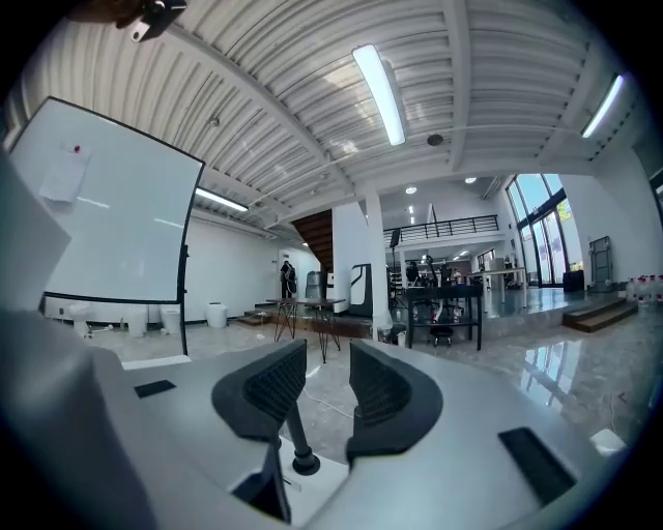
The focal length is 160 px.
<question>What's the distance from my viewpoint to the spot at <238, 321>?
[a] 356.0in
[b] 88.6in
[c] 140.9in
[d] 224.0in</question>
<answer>c</answer>
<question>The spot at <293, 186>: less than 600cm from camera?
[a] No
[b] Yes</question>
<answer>b</answer>
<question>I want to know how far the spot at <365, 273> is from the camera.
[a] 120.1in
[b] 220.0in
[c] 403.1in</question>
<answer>a</answer>
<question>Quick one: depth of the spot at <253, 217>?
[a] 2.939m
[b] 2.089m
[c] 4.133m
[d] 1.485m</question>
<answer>c</answer>
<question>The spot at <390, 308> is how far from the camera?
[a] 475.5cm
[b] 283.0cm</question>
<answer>b</answer>
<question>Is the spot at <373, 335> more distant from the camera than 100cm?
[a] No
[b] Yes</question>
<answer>b</answer>
